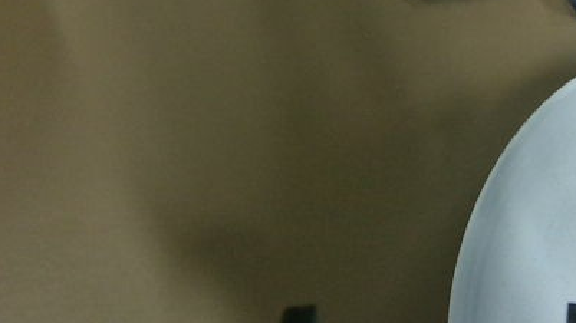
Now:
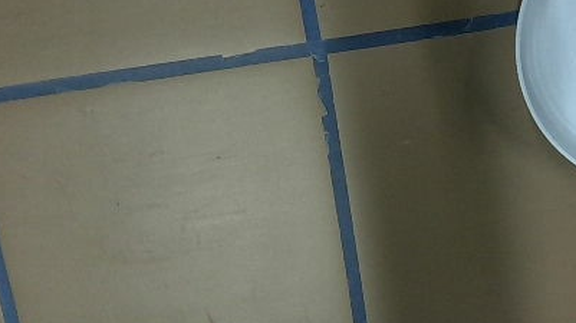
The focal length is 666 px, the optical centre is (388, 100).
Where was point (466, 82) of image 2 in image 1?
out of view
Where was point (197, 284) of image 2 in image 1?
out of view
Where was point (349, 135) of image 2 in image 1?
out of view
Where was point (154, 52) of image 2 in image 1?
out of view
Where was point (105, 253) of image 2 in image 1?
out of view
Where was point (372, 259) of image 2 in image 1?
out of view
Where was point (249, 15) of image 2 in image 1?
out of view
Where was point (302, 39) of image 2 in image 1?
out of view
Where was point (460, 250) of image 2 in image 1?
out of view
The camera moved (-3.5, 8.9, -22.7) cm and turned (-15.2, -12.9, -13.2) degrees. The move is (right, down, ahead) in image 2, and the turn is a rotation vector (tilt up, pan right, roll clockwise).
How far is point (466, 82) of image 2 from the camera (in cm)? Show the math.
Same point in image 1: out of view, so can't triangulate
Estimated depth ≈ 45.9 cm
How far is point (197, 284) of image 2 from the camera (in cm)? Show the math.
Same point in image 1: out of view, so can't triangulate
Estimated depth ≈ 47.2 cm
